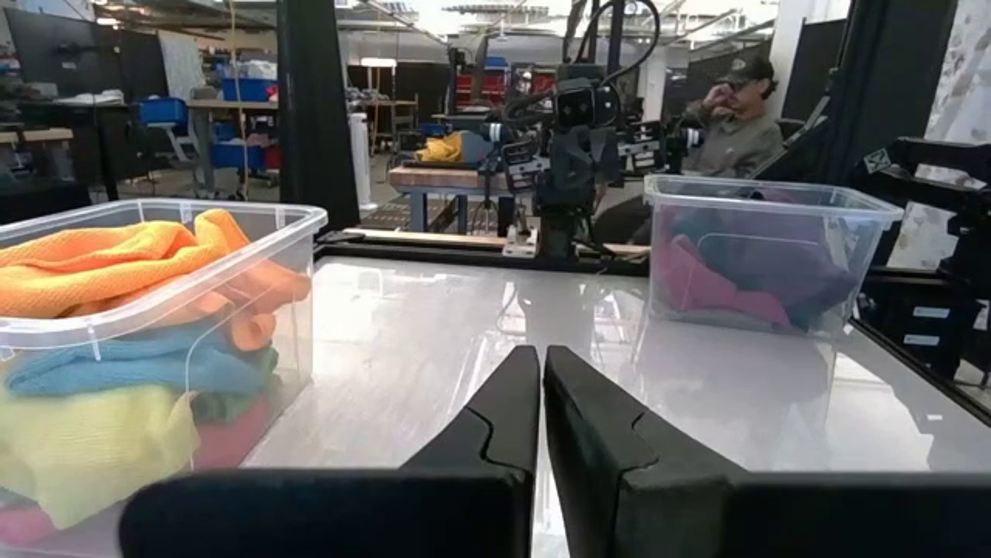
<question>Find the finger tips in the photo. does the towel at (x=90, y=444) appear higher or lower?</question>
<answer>Lower.</answer>
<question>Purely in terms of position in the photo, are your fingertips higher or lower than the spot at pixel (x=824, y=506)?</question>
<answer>Higher.</answer>
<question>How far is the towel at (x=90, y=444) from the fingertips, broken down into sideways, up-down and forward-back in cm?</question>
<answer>Left 22.7 centimeters, then down 11.4 centimeters, then forward 12.1 centimeters.</answer>
